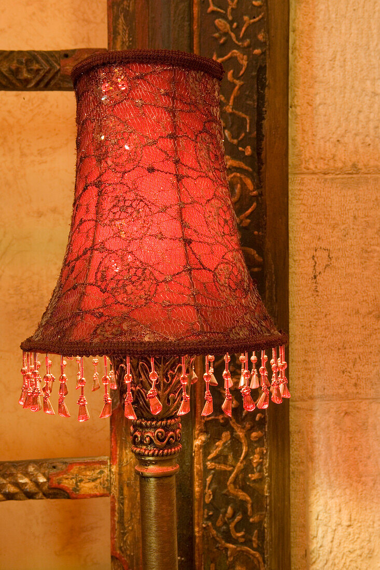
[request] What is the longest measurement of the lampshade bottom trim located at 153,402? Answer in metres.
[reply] 0.231 m
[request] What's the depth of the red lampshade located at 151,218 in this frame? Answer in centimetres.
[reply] 64.0 cm
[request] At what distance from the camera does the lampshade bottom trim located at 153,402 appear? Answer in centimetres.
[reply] 67.0 cm
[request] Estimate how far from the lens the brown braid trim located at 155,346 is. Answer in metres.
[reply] 0.604 m
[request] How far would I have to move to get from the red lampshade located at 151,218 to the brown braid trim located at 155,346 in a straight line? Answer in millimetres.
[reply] 111 mm
